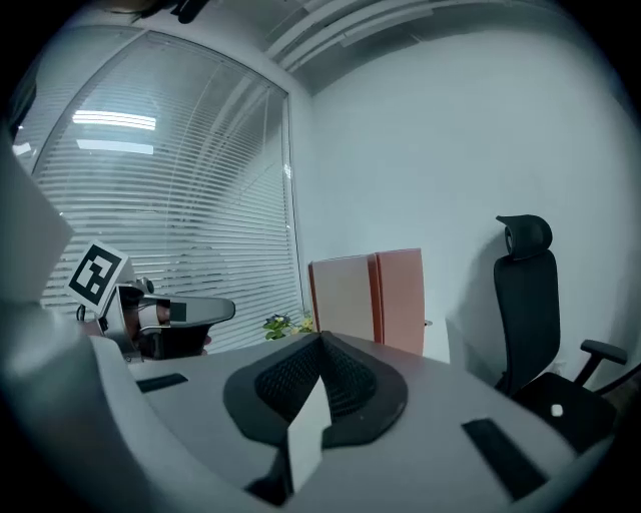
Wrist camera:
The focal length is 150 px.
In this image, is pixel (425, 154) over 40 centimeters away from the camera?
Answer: Yes.
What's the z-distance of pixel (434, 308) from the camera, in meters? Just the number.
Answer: 0.615
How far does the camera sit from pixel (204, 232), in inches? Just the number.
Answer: 17.8
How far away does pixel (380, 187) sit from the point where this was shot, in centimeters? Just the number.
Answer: 76.7
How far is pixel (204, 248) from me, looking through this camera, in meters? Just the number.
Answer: 0.450
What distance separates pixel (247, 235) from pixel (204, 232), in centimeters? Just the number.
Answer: 17.5
